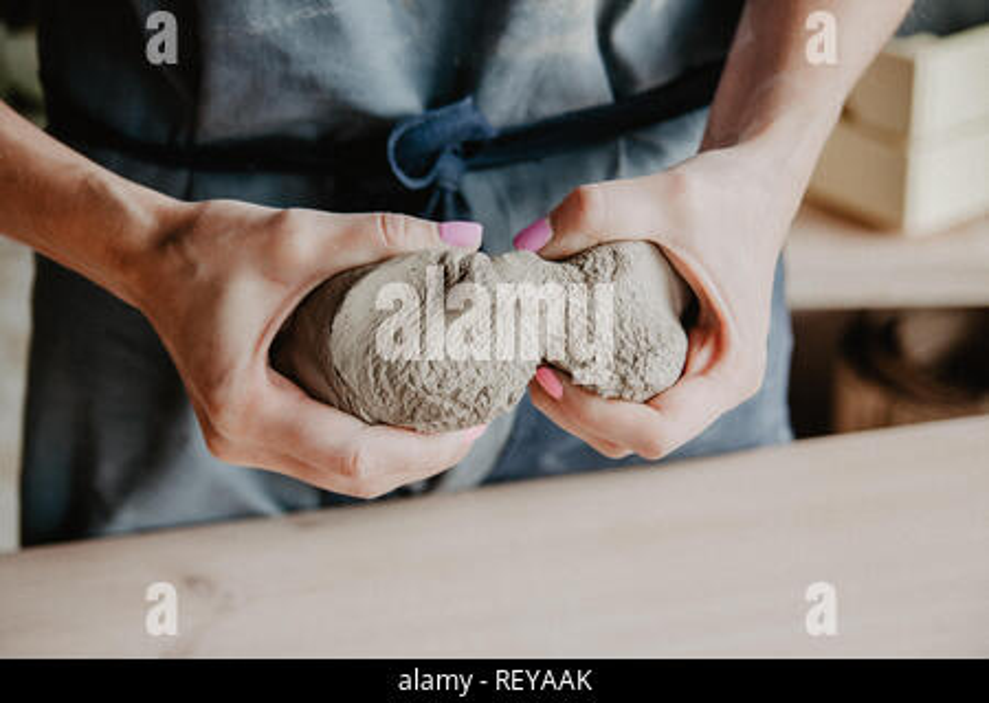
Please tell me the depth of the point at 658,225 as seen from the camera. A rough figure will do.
60 centimetres
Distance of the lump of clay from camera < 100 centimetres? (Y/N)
Y
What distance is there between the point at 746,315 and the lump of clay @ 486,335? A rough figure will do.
13 centimetres
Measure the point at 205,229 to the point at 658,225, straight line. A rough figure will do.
19 centimetres
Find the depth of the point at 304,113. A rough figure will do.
67 centimetres
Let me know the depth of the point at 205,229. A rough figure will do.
59 centimetres
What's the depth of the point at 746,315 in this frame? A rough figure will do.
64 centimetres
